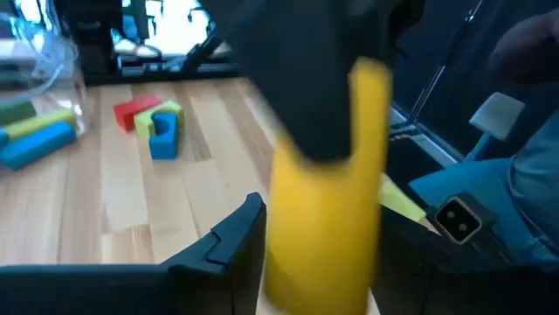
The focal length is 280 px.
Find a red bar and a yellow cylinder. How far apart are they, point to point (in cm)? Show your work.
Red bar: pixel (128, 108), depth ≈ 38.1 cm
Yellow cylinder: pixel (325, 213), depth ≈ 7.2 cm
Offset in the image plane ≈ 23.4 cm
Depth offset = 38.1 − 7.2 = 30.9 cm
Distance = √(offset in the image plane² + depth offset²) = √(23.4² + 30.9²) = 38.8 cm
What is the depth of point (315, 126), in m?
0.061
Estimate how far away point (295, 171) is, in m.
0.075
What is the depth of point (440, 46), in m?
1.849
